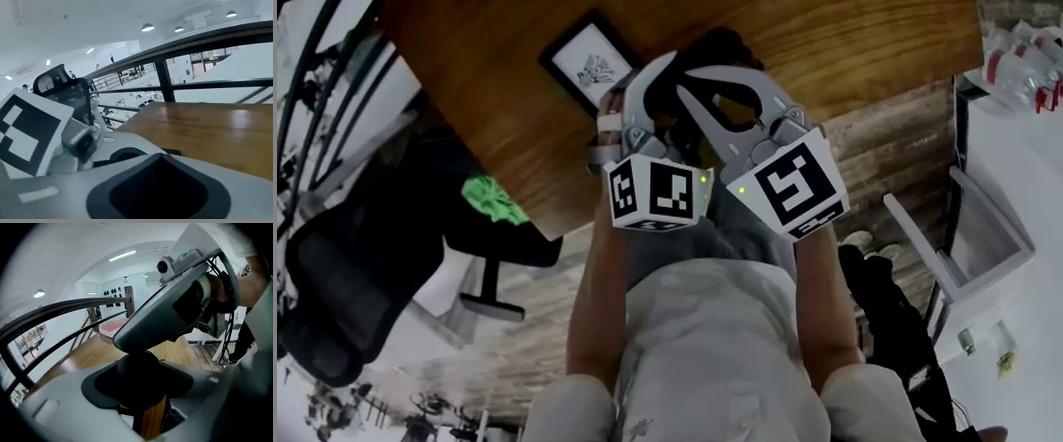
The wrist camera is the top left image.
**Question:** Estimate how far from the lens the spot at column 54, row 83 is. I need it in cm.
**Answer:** 82.8 centimetres from the camera.

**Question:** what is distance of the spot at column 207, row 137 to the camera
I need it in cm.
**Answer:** It's about 28.0 centimetres away.

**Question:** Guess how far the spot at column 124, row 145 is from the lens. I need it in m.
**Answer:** Maybe 0.138 metres.

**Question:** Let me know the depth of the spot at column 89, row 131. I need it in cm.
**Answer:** Estimated at 10.7 centimetres.

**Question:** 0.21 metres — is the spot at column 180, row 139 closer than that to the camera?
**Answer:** No

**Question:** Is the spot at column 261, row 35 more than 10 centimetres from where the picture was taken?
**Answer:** Yes

